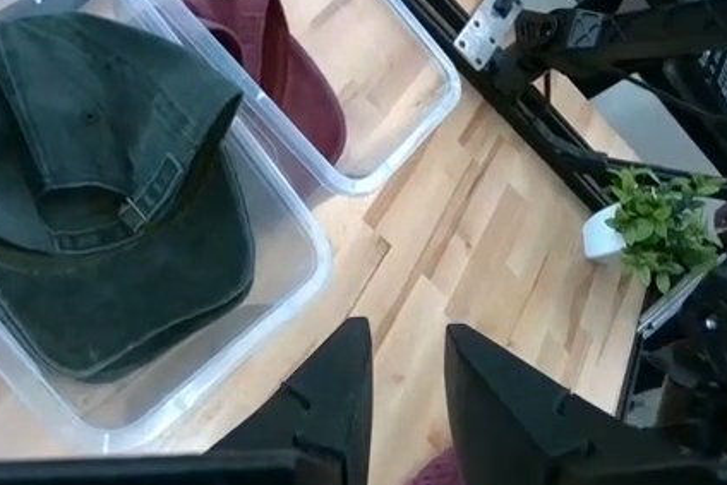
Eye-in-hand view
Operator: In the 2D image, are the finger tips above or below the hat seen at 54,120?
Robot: below
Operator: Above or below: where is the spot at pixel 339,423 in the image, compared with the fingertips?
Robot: below
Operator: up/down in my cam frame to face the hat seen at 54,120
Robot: up
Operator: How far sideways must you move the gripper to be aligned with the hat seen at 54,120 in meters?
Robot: left: 0.190
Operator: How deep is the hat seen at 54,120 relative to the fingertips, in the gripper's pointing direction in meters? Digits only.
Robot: 0.226
